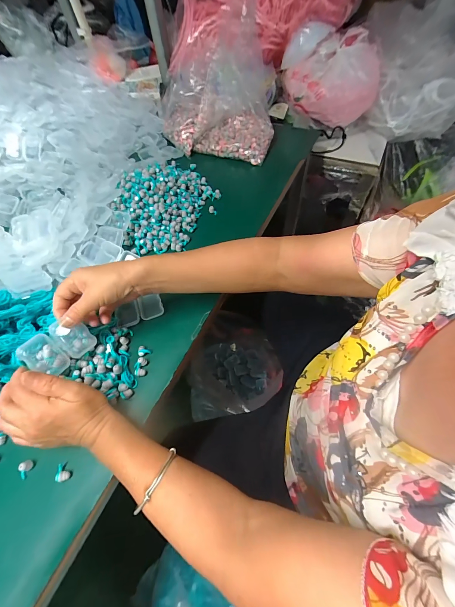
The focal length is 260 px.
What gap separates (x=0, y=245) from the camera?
44.6 centimetres

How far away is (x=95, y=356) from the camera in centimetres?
36.5

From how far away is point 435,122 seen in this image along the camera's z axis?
0.73 m

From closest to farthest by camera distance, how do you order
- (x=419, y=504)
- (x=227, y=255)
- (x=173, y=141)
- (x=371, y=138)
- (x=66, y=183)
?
(x=419, y=504)
(x=227, y=255)
(x=66, y=183)
(x=173, y=141)
(x=371, y=138)

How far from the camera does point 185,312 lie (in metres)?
0.43

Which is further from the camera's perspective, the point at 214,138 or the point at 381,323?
the point at 214,138

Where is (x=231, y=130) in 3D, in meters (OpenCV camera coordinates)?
(0.010, -0.441, 0.664)

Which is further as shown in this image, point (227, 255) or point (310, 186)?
point (310, 186)

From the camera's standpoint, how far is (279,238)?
0.36 m

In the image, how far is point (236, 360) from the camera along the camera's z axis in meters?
0.93

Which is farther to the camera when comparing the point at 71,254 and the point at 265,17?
the point at 265,17

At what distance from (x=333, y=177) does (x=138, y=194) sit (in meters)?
0.62

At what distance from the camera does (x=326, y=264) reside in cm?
31.7

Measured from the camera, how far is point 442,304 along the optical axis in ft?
0.70

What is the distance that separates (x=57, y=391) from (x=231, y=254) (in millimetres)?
256

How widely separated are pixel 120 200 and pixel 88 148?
0.27 m

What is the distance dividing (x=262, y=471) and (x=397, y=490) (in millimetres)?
319

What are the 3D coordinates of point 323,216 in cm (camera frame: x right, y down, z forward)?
(48.5, -44.0, 131.3)

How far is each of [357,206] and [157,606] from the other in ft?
3.91

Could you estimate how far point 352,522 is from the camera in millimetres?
259

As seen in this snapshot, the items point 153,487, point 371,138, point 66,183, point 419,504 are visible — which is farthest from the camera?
point 371,138

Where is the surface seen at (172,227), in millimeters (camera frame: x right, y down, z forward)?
(-110, -152, 516)

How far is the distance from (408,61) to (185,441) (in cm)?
114.5
